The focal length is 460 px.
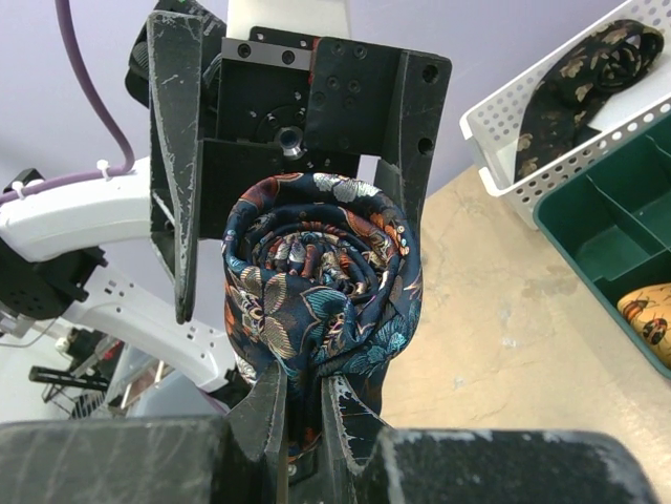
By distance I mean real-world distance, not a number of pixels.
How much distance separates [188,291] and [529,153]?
1.811ft

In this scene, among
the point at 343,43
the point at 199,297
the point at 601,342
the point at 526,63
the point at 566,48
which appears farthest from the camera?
the point at 199,297

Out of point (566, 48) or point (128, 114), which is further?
point (128, 114)

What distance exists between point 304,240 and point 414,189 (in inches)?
2.49

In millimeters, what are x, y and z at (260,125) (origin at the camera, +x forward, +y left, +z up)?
(214, 36, 60)

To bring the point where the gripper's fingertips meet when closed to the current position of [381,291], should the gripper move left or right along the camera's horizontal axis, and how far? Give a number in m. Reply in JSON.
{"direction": "right", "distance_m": 0.023}

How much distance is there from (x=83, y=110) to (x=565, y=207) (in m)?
0.672

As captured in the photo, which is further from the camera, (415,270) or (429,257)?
(429,257)

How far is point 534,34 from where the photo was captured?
64.7 centimetres

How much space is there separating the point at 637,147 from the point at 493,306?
214 millimetres

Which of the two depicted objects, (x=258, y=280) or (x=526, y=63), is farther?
(x=526, y=63)

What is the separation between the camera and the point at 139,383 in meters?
1.151

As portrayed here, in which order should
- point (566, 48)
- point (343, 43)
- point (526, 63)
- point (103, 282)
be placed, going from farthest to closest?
1. point (526, 63)
2. point (566, 48)
3. point (103, 282)
4. point (343, 43)

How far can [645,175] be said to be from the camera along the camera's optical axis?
46.0cm

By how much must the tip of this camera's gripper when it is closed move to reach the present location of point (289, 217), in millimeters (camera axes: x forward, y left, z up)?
(14, 7, 50)

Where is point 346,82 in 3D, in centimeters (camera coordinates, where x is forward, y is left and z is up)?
(20.7, -0.5, 7.6)

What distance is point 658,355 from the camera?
322 mm

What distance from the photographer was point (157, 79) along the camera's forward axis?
0.575 feet

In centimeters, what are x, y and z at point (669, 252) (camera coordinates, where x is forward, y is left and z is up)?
(36.9, -26.4, -0.1)

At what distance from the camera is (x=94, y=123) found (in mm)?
685

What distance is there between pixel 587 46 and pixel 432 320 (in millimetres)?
400

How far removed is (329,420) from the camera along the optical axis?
0.297 ft

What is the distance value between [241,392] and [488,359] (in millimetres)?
290

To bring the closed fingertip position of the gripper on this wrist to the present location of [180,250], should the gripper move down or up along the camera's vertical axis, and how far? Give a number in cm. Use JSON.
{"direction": "up", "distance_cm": 3.8}

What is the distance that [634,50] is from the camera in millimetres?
567

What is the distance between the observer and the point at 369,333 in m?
0.133

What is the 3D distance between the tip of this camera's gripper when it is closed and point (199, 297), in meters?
0.795
